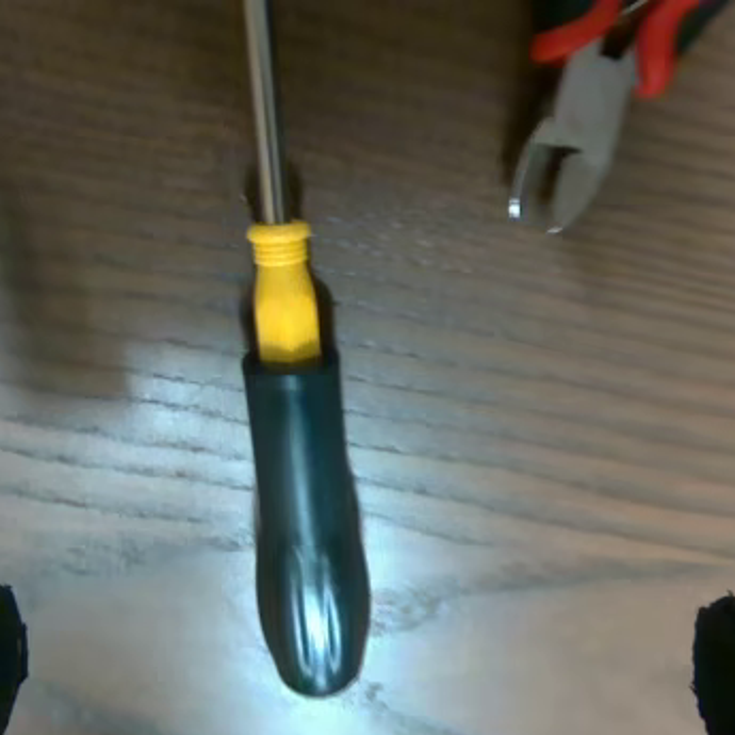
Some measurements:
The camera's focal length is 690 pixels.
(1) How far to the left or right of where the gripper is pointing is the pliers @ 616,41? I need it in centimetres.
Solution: 4.4 to the right
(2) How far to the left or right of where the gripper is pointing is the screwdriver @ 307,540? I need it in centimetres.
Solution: 0.9 to the left
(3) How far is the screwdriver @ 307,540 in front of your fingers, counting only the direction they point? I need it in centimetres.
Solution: 3.4
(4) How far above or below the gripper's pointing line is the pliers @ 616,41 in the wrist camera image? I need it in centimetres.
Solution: 7.3 up
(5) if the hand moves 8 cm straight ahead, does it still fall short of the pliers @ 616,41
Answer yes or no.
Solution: No
